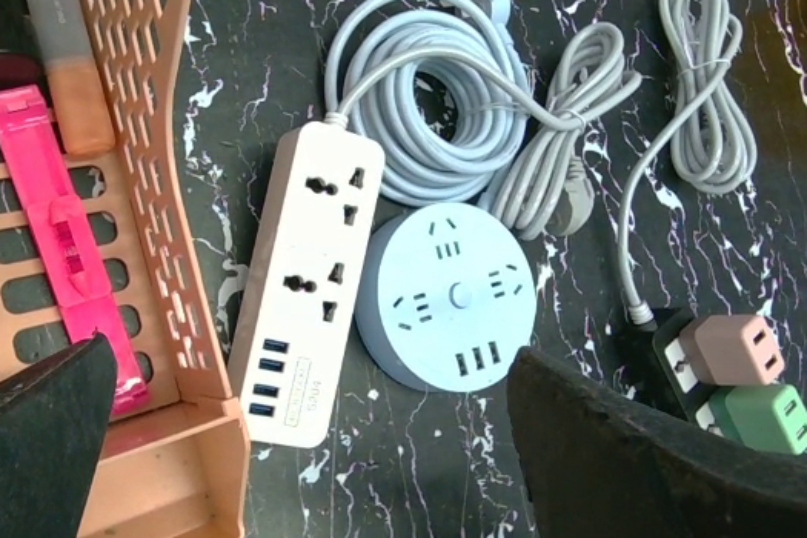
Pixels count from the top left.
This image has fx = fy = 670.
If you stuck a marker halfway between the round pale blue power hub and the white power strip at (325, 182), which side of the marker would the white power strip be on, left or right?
Left.
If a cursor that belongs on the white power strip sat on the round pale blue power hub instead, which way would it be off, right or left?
Right.
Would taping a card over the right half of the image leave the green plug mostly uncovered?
No.
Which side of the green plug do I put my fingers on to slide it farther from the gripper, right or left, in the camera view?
Left.
